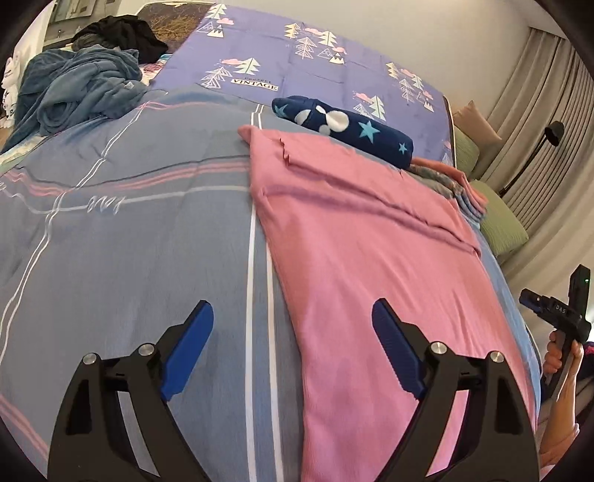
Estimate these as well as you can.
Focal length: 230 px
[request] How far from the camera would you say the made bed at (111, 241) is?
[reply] The made bed at (111, 241) has a depth from the camera of 6.3 inches.
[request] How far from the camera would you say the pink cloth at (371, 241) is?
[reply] The pink cloth at (371, 241) has a depth from the camera of 8.1 inches.
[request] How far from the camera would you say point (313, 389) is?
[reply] Point (313, 389) has a depth from the camera of 4.0 inches.
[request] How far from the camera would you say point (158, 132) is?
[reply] Point (158, 132) has a depth from the camera of 13.0 inches.
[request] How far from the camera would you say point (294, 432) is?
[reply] Point (294, 432) has a depth from the camera of 3.3 inches.
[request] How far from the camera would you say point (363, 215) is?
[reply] Point (363, 215) has a depth from the camera of 9.2 inches.
